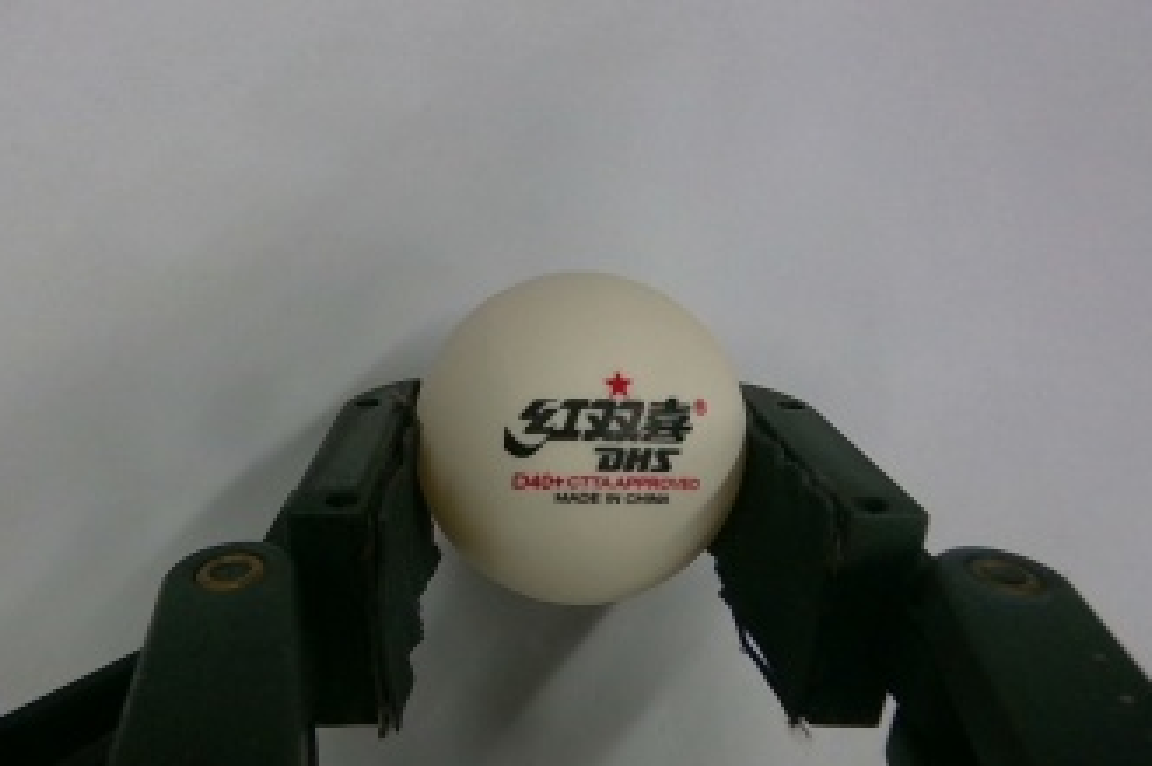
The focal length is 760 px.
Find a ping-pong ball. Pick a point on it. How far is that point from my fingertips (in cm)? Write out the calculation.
Where the fingertips would meet: pixel (565, 470), depth ≈ 11.4 cm
Ping-pong ball: pixel (579, 396), depth ≈ 6.8 cm
Forward = object depth − fingertip depth = 6.8 − 11.4 = -4.6 cm
Right of the fingertips ≈ -0.3 cm
Down from the fingertips ≈ -1.0 cm
Total distance = √(forward² + right² + down²) = √((-4.6)² + (-0.3)² + (-1.0)²) = 4.7 cm
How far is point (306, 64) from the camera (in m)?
0.144
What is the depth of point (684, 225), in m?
0.140
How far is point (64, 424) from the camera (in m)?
0.124
